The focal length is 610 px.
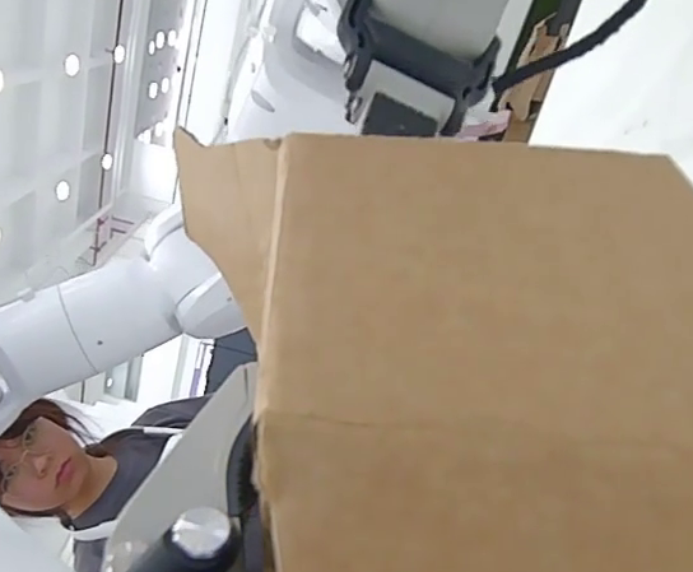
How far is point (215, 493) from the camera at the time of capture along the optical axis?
89mm

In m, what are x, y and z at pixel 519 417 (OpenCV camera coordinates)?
(0.020, 0.016, 0.072)

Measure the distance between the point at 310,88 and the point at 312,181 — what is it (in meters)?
0.26

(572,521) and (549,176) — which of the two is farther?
(549,176)

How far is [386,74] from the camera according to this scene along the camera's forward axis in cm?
18.6

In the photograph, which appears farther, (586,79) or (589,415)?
(586,79)

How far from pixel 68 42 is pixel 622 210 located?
23.866ft

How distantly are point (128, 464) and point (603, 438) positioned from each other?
3.193 ft

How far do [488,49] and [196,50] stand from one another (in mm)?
7324

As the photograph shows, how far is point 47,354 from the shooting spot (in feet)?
1.62

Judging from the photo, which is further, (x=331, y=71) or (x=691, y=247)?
(x=331, y=71)

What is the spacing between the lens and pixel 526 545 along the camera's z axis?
0.204 ft

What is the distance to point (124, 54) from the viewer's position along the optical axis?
23.064ft

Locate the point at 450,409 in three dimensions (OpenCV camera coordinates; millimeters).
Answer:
(12, 15, 72)

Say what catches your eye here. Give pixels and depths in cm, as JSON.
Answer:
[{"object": "creased carton wall", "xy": [584, 502], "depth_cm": 6.6}]

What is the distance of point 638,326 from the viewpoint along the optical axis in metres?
0.09

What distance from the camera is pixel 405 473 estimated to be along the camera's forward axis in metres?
0.07

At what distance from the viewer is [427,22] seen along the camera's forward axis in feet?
0.63
